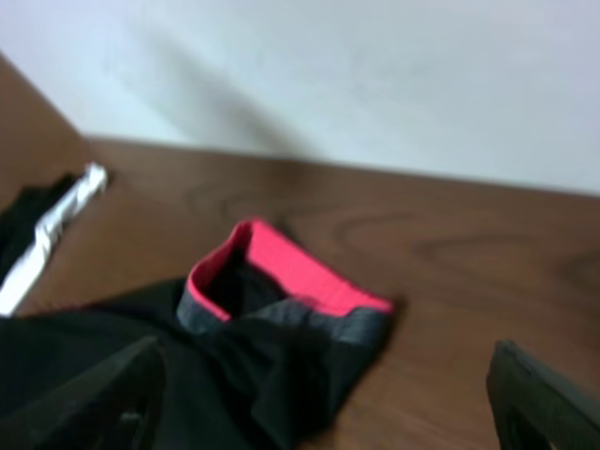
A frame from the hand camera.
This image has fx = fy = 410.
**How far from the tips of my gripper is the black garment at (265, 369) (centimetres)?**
approx. 28.7 cm

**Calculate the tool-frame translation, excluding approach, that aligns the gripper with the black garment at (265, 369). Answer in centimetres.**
left: 5.6 cm, down: 19.7 cm

